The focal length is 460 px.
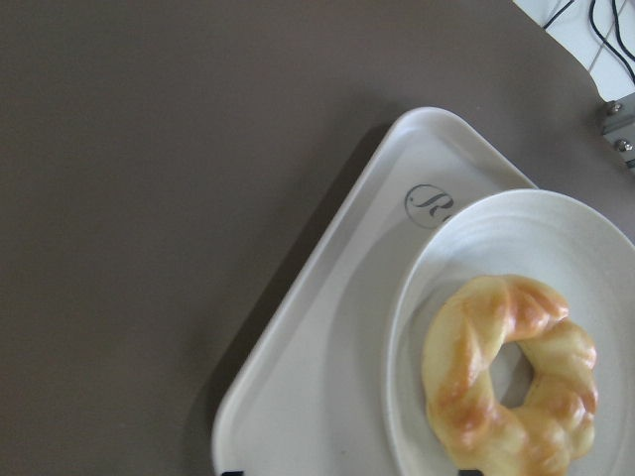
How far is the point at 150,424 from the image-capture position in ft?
0.591

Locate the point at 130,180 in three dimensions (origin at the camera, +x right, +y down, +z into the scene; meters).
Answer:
(-0.078, -0.025, 0.193)

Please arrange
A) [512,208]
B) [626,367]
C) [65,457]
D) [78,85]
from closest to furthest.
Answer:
[65,457] → [78,85] → [512,208] → [626,367]

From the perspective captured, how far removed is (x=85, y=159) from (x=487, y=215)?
0.637 feet

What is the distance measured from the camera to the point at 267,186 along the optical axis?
216 millimetres

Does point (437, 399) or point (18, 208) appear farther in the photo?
point (437, 399)

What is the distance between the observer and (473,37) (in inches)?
11.19

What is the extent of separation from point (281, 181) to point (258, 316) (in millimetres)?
64

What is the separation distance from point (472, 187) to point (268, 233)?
0.409 feet

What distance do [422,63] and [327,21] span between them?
6.0 centimetres

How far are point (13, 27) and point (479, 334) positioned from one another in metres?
0.236

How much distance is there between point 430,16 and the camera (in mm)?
273

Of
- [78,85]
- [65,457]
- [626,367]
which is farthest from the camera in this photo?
[626,367]

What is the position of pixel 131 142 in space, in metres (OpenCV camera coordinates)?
(-0.079, -0.042, 0.195)

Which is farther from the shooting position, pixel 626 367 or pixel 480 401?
pixel 626 367

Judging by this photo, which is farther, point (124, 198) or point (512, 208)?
point (512, 208)

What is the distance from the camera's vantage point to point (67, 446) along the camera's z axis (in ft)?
0.554

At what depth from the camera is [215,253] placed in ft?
0.660

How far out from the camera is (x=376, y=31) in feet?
0.840

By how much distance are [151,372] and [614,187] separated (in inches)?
12.20

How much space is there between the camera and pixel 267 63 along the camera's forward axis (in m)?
0.227

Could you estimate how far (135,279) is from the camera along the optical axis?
187 mm

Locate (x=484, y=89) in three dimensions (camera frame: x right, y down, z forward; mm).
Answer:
(101, -92, 280)
